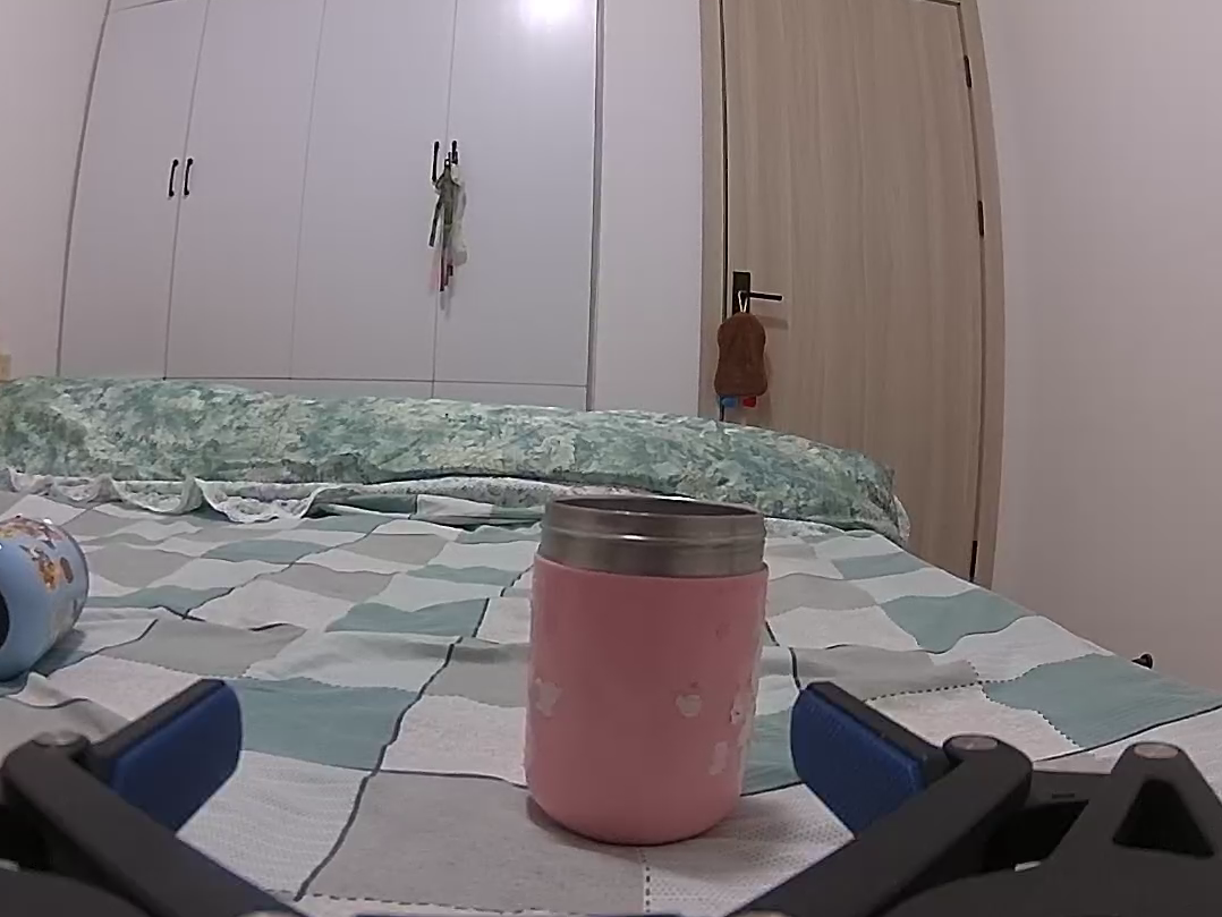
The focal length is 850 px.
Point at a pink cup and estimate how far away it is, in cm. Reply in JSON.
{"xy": [645, 669], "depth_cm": 26.1}
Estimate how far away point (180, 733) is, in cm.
11.2
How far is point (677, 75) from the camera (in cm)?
228.2
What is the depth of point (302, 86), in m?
2.38
